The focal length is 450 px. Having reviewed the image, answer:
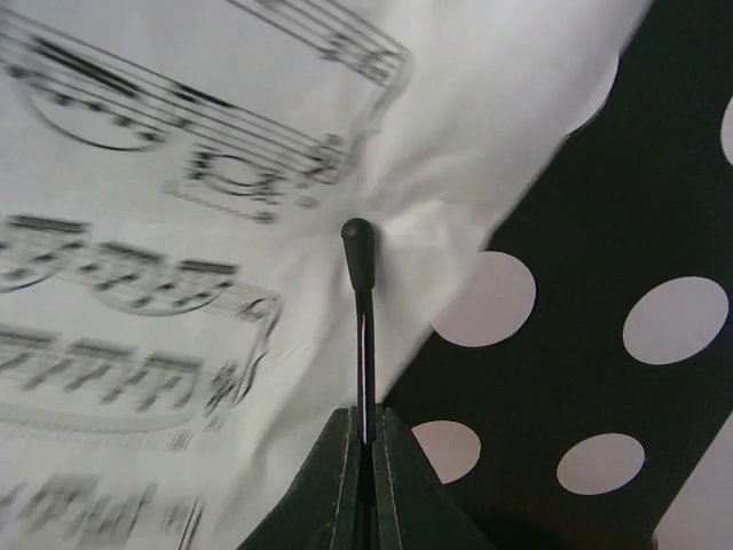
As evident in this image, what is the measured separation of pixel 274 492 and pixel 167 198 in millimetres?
69

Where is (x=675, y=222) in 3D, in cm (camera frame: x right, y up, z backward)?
(5.5, 0.9, -7.9)

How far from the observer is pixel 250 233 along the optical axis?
0.080 metres

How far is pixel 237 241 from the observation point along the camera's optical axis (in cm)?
8.0

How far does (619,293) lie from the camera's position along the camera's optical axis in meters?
0.086

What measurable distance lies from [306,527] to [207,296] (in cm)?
4.6

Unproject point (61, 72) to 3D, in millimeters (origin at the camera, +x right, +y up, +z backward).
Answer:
(-45, 29, -66)

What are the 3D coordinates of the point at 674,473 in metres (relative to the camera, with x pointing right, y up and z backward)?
(0.080, -0.052, -0.115)

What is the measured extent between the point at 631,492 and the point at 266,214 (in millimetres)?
117

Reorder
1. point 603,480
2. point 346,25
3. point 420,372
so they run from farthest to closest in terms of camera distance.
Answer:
1. point 603,480
2. point 420,372
3. point 346,25

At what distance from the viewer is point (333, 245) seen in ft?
0.269

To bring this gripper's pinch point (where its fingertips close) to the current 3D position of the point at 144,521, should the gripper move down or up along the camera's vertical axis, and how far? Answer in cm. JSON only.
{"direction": "down", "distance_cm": 2.3}

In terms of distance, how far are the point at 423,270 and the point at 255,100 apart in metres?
0.040

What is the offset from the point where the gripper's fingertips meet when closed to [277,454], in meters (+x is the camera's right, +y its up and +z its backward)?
(-0.019, -0.006, -0.003)

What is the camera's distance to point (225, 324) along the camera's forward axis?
8.6 centimetres

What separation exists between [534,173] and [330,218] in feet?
0.115

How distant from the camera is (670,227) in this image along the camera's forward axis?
80mm

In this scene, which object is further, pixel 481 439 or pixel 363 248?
pixel 481 439

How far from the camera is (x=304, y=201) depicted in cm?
7.8

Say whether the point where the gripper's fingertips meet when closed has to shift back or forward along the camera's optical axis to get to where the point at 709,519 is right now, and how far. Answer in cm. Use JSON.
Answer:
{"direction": "forward", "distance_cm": 2.8}

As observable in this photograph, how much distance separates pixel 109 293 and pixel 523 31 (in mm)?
80

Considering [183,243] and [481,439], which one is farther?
[481,439]

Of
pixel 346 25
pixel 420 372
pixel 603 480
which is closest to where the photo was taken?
pixel 346 25

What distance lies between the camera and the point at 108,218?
0.075 metres

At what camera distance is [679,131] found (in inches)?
2.82

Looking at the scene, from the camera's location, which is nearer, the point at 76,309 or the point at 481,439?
the point at 76,309

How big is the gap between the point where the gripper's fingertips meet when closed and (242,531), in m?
0.041
